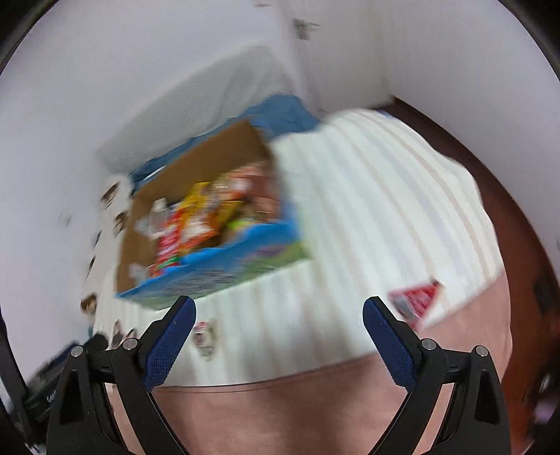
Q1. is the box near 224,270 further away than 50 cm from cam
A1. No

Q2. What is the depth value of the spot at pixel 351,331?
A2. ~23.5 cm

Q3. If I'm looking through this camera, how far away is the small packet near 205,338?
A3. ~30.5 cm

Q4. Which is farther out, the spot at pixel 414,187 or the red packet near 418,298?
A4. The spot at pixel 414,187

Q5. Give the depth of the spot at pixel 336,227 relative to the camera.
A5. ~29.4 cm

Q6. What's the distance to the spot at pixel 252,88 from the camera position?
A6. ~127.0 cm

